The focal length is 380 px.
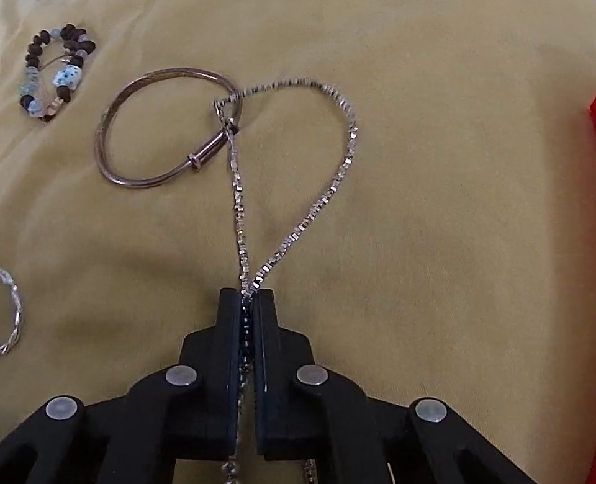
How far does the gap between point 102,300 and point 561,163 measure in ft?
0.589

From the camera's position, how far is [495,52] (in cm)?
14.2

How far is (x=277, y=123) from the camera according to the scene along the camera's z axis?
0.145m

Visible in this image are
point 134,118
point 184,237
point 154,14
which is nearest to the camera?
point 184,237

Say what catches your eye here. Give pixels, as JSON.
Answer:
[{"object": "silver chain necklace", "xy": [336, 170]}, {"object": "bangle", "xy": [169, 127]}]

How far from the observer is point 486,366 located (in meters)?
0.102

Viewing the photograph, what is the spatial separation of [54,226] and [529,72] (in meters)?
0.219

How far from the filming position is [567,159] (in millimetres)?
120

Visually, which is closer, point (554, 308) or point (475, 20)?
point (554, 308)

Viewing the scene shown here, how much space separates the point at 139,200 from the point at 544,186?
0.154m

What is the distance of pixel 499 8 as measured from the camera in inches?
5.96

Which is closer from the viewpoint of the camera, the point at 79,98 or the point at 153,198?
the point at 153,198

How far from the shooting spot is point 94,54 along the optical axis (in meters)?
0.177

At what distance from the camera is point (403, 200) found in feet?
0.414

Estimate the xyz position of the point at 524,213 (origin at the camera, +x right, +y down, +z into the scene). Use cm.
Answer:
(8.0, -0.8, 11.7)

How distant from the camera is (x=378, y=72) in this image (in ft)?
0.482

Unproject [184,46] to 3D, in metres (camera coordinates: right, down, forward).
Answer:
(-0.056, -0.098, 0.168)

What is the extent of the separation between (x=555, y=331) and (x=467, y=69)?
0.357ft
